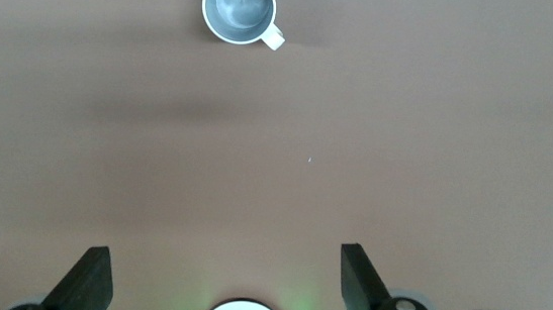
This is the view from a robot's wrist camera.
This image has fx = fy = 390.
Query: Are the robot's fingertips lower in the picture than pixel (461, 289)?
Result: no
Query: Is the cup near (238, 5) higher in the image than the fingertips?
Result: yes
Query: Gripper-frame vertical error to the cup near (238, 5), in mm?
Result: up 156 mm
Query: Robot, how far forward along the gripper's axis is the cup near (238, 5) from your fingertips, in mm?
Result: 387 mm
